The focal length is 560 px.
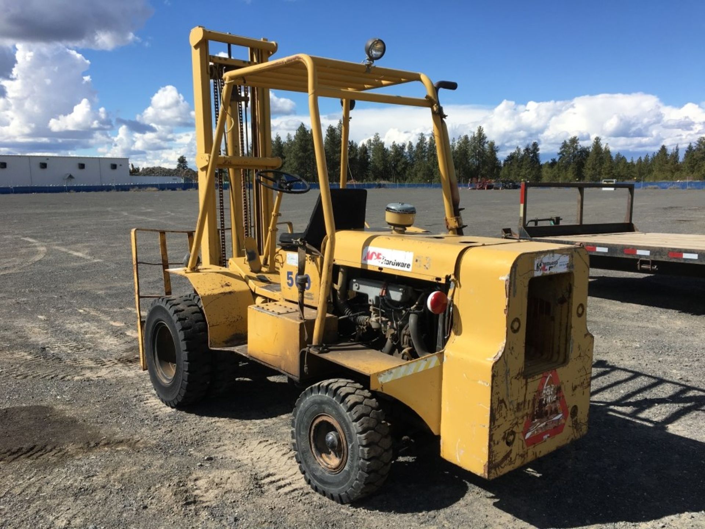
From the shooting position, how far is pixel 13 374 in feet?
19.1

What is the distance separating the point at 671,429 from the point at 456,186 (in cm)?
266

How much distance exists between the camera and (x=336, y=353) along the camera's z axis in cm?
379

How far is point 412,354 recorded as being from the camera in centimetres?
375

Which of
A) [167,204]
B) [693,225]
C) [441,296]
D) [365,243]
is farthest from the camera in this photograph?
[167,204]

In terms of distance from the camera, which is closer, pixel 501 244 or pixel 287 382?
pixel 501 244

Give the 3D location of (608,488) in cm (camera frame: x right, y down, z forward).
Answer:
(169, 147, 372)

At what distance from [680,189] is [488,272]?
66.0 m

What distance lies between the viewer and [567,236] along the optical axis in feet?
33.9

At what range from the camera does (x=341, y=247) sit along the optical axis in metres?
4.03

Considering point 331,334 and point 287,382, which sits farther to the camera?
point 287,382

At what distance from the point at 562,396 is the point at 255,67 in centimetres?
320

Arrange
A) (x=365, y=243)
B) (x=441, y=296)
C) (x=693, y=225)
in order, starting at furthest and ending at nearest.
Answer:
(x=693, y=225), (x=365, y=243), (x=441, y=296)

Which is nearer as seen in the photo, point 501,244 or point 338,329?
point 501,244

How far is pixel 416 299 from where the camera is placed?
371cm

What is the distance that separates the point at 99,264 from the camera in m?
12.5

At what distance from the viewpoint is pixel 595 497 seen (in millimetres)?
3594

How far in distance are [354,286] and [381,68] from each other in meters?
1.85

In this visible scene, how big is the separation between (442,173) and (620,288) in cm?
709

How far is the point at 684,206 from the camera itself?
28594 millimetres

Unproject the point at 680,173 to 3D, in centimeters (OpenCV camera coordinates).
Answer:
(4628, -1277, 7950)

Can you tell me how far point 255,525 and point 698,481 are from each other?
2944mm

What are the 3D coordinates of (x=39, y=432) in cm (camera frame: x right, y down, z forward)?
(-251, 134, 452)
